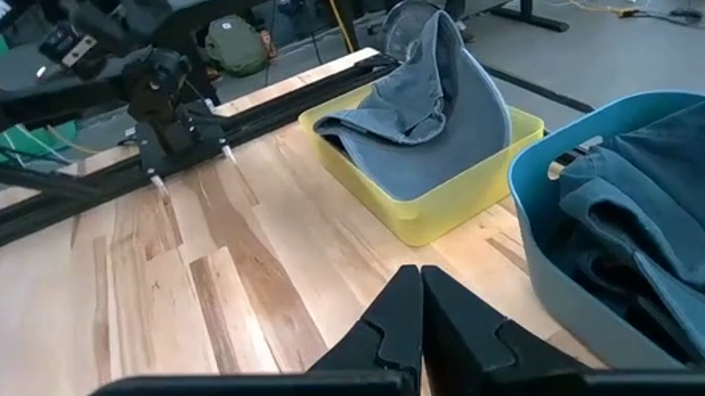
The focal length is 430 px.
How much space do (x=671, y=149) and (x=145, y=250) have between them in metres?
0.539

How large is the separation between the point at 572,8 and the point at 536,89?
1327 mm

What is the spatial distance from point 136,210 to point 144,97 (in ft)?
0.502

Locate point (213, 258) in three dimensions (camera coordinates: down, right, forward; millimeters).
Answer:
(68, -153, 490)

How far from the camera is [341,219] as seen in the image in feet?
1.605

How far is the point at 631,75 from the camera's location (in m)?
2.255

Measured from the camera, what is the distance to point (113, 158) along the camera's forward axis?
28.96 inches

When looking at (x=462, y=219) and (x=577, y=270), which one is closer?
(x=577, y=270)

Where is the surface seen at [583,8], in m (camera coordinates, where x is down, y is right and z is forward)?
(-1.417, 1.725, 3.109)

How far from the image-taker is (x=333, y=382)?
3.4 cm

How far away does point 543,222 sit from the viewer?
33.2 cm

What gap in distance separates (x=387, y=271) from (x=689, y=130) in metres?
0.265

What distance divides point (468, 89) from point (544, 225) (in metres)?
0.179

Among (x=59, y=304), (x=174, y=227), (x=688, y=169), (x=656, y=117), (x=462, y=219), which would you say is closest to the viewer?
(x=688, y=169)

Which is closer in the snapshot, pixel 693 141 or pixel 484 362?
pixel 484 362

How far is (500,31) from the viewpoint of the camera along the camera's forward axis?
312.2 centimetres

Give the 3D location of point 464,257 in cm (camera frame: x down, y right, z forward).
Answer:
(5.7, 10.8, 40.3)

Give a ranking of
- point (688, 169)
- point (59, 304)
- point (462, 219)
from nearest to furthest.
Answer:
point (688, 169) → point (462, 219) → point (59, 304)

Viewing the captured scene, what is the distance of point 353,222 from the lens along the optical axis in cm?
48.1

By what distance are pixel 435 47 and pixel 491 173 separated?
0.501 feet

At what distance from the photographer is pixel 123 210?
2.016ft

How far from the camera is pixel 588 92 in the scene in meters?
2.209

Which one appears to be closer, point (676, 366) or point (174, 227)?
point (676, 366)
